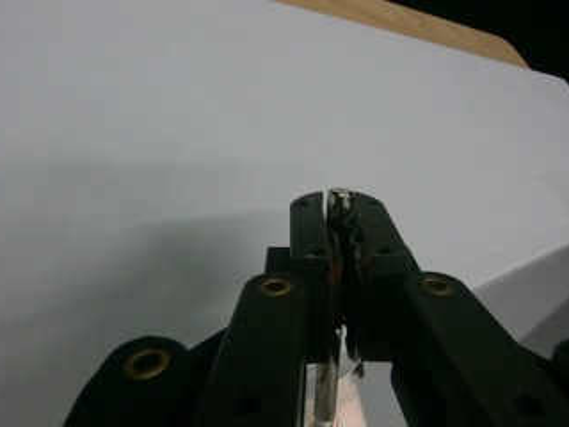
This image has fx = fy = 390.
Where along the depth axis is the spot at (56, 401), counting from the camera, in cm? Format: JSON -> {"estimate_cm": 9.2}
